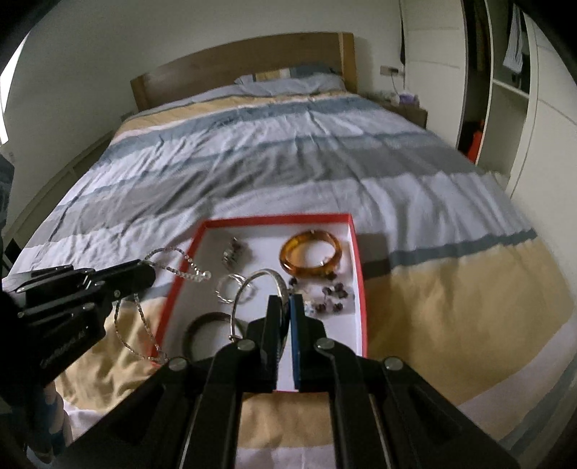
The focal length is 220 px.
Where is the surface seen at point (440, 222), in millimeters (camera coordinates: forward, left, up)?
(276, -235, 32)

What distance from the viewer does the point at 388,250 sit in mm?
259

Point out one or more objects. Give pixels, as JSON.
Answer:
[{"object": "dark band", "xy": [202, 334]}, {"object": "amber bangle", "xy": [310, 253]}, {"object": "dark beaded bracelet", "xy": [334, 292]}, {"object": "silver chain", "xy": [173, 267]}, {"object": "thin silver bangle", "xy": [252, 289]}]

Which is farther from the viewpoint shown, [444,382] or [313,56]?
[313,56]

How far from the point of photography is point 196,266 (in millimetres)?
277

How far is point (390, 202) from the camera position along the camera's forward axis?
320mm

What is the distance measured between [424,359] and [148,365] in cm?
30.1

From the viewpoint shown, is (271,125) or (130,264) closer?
(130,264)

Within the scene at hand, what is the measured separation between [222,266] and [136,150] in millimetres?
966

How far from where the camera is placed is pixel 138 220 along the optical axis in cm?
38.8

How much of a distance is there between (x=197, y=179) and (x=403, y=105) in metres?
1.655

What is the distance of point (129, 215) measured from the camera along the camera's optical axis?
1.342 feet

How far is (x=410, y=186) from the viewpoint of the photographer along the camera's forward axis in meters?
0.344

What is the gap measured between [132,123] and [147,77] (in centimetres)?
56.3

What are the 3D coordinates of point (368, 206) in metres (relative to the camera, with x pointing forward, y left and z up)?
(0.323, -0.128, 0.056)

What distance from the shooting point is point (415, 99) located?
1.269 meters

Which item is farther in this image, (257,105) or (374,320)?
(257,105)

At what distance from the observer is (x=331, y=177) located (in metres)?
0.390
